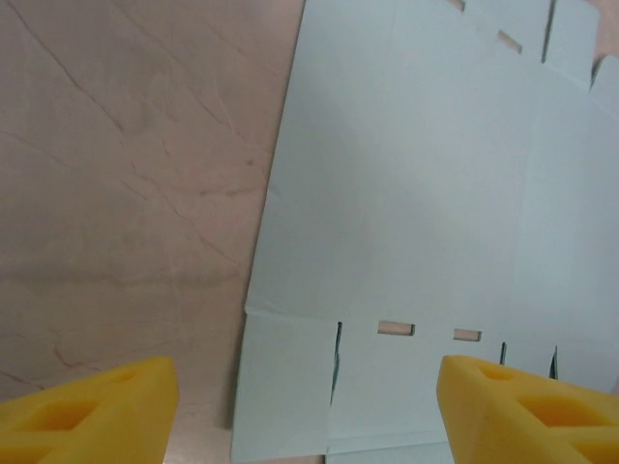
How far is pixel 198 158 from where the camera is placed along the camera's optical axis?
0.11 metres

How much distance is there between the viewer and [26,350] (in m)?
0.09

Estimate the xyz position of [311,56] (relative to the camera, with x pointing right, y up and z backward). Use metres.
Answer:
(0.003, 0.062, -0.133)

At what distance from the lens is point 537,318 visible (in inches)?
8.02

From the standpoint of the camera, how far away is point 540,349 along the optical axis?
20.5 cm

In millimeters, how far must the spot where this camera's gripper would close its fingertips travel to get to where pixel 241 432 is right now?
47

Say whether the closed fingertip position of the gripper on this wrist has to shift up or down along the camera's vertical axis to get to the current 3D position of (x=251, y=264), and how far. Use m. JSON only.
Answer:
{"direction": "up", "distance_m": 0.025}

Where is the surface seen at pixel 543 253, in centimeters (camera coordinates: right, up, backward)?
(13.0, -1.1, -20.5)

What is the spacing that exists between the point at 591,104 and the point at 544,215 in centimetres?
8.4

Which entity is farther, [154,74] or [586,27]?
[586,27]

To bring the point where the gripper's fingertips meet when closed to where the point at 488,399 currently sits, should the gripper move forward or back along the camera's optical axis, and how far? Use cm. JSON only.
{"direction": "back", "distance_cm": 2.3}

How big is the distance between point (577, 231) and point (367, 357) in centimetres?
16.5

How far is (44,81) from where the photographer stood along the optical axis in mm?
95

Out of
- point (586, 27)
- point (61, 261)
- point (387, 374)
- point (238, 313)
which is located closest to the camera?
point (61, 261)

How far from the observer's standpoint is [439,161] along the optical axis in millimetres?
165

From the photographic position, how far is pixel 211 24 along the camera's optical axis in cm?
11.5

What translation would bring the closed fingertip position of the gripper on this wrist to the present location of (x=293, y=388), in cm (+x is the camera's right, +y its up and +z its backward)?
(-0.4, -1.9, -3.8)

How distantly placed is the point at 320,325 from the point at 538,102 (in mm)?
170

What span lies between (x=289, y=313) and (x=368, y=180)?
58 millimetres

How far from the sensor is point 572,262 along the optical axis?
220 millimetres

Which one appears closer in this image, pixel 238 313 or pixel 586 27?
pixel 238 313

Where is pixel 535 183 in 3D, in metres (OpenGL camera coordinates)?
(0.123, 0.027, -0.201)

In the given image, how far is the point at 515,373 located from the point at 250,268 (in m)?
0.08

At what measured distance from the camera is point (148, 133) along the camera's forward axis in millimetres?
107

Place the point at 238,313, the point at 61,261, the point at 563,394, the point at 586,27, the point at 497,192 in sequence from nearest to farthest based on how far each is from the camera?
1. the point at 563,394
2. the point at 61,261
3. the point at 238,313
4. the point at 497,192
5. the point at 586,27

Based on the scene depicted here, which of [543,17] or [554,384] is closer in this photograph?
[554,384]

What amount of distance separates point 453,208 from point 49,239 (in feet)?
0.50
